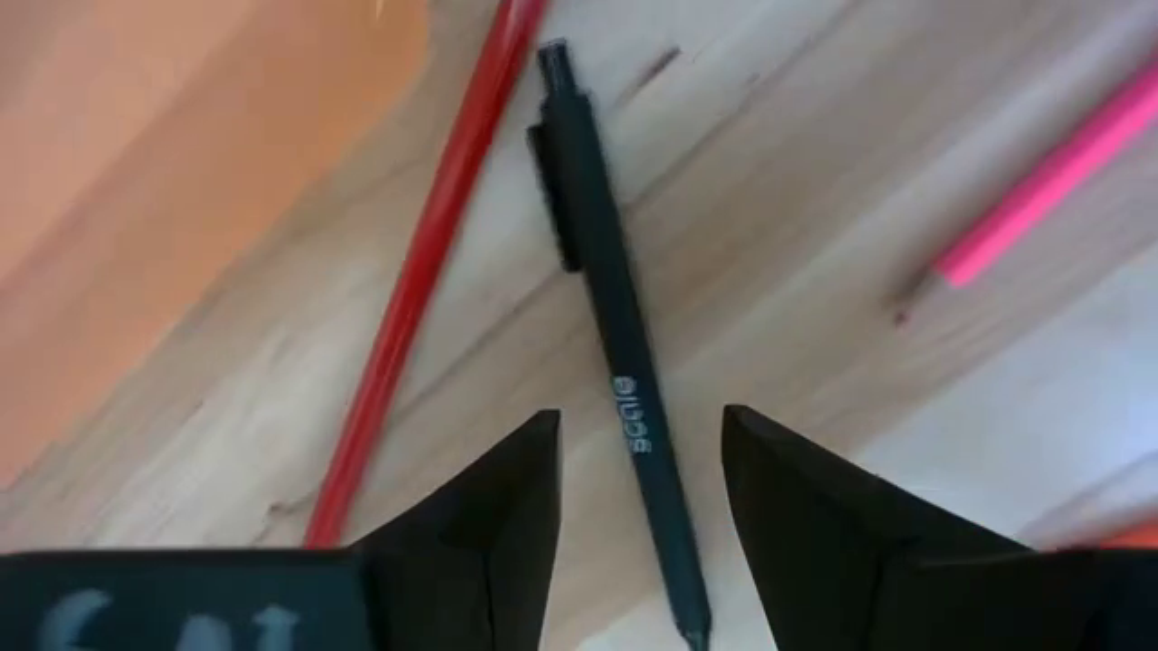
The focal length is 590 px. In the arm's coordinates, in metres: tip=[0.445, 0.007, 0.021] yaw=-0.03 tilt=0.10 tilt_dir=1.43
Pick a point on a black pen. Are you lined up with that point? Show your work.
Black pen: pixel (621, 344)
Going straight down, the gripper lands at: (631, 399)
Offset right in the image ~ -0.002 m
Offset up in the image ~ 0.012 m
Image right, in the arm's axes = (cos(yaw), sin(yaw)) = (cos(-0.03), sin(-0.03)) = (1.000, -0.030)
Image up, in the arm's axes = (-sin(yaw), cos(yaw)) = (0.030, 1.000)
Move = offset right * image right + offset up * image up = -0.002 * (1.000, -0.030) + 0.012 * (0.030, 1.000) = (-0.002, 0.012) m
Goal = tip + move = (0.445, 0.007) + (-0.002, 0.012) = (0.443, 0.019) m
Length of the move = sqrt((-0.002)**2 + 0.012**2) = 0.012 m
Lined up (within 0.02 m)? 0.012 < 0.02, so yes
